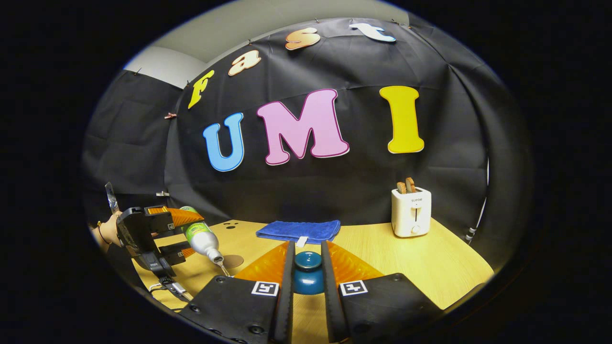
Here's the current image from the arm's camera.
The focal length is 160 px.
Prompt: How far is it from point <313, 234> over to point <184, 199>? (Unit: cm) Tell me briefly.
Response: Measured point to point, point <313, 234> and point <184, 199> are 97.6 centimeters apart.

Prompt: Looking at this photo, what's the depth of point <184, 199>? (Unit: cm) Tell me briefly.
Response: Relative to the camera, point <184, 199> sits at a depth of 85.0 centimeters.

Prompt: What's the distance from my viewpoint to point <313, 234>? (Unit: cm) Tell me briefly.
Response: From where the picture was taken, point <313, 234> is about 57.8 centimeters away.

